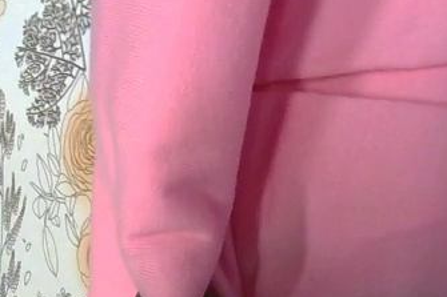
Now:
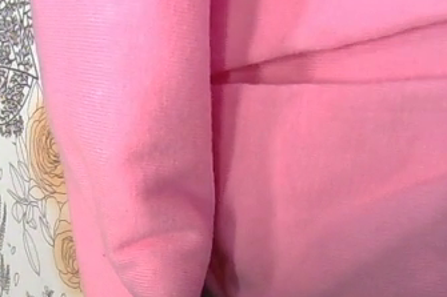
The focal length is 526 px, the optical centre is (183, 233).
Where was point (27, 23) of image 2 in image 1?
[80, 12]
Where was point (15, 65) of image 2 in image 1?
[59, 54]
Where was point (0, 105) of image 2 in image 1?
[35, 94]
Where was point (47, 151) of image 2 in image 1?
[85, 146]
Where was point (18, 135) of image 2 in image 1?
[52, 126]
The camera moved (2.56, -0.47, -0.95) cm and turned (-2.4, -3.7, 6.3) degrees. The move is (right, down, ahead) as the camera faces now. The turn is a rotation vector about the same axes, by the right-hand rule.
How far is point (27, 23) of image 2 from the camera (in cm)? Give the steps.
In image 1: (80, 12)
Lens distortion: small
With the camera's turn undone = (80, 12) rotated by (2.4, 3.7, -6.3) degrees = (88, -1)
Shift in x = 88 - 27 = 61 px
Pixels from centre = 88 - 183 = -95 px
Depth = (focal length * move right - pixels from centre * move ahead) / shift = (526 * 2.56 - (-95) * (-0.95)) / 61 = (1346.56 - 90.25) / 61 = 1256.31 / 61 = 20.6 cm
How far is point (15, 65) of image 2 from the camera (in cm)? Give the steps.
In image 1: (59, 54)
Lens distortion: small
With the camera's turn undone = (59, 54) rotated by (2.4, 3.7, -6.3) degrees = (73, 45)
Shift in x = 73 - 15 = 58 px
Pixels from centre = 73 - 183 = -110 px
Depth = (focal length * move right - pixels from centre * move ahead) / shift = (526 * 2.56 - (-110) * (-0.95)) / 58 = (1346.56 - 104.5) / 58 = 1242.06 / 58 = 21.4 cm
